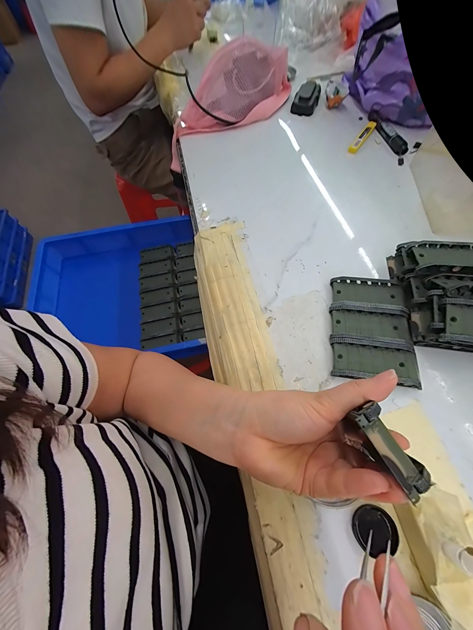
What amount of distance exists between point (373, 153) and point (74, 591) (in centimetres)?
67.4

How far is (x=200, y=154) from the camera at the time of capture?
48.2 centimetres

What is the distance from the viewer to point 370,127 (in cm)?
46.9

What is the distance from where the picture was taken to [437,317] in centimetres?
24.6

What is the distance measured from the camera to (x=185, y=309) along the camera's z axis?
56.5 cm

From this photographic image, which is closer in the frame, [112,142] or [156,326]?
[156,326]

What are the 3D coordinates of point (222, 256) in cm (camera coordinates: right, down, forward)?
(-2.0, -8.7, 33.9)

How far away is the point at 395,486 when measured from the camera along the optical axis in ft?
0.388

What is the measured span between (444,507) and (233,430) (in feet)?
0.589

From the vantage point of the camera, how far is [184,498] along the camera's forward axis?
0.287 meters

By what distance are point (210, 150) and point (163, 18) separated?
39.5cm

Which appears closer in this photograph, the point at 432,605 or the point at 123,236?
the point at 432,605

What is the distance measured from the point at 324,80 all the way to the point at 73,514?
0.887 meters

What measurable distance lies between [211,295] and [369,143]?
45.3 cm

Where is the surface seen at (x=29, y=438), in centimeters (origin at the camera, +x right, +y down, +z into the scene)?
(-13.1, 7.7, 14.3)

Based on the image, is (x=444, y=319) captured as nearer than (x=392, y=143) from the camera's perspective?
Yes

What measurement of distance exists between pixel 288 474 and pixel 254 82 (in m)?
0.686

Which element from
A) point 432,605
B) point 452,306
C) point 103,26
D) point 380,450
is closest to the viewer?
point 380,450

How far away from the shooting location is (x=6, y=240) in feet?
3.892

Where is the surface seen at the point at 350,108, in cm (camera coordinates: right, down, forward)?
(25.7, -46.6, 51.1)

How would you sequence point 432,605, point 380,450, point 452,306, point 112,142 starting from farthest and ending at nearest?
1. point 112,142
2. point 452,306
3. point 432,605
4. point 380,450

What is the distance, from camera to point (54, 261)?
596 millimetres

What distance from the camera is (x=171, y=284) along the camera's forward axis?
59.7 centimetres
